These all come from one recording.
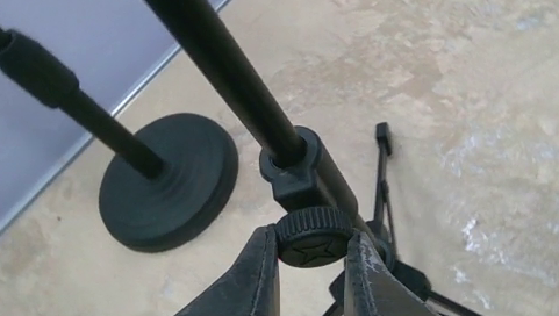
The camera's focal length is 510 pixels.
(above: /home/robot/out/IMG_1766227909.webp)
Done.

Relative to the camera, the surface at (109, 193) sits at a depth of thirty-seven centimetres.
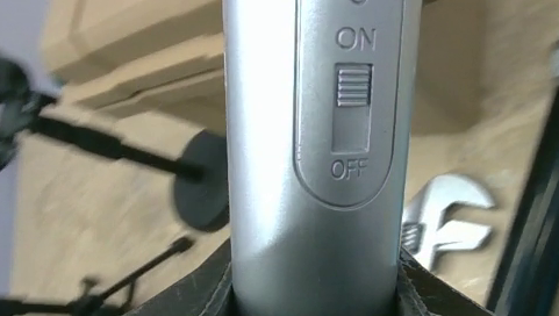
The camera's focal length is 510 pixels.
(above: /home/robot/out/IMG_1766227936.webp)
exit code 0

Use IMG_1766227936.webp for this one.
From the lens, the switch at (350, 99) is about eight centimetres away.
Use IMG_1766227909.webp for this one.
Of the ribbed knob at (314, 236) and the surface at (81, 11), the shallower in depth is the ribbed knob at (314, 236).
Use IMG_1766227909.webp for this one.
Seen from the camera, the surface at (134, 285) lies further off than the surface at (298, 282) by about five centimetres.
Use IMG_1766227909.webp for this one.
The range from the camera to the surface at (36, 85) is twenty-eight centimetres.
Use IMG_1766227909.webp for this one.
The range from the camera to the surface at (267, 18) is forty-four centimetres.
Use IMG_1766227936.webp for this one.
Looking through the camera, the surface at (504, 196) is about thirty-one centimetres away.
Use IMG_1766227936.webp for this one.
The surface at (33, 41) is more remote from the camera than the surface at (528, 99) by fifty centimetres.
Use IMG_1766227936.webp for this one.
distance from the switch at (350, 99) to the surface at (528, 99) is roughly twenty-nine centimetres
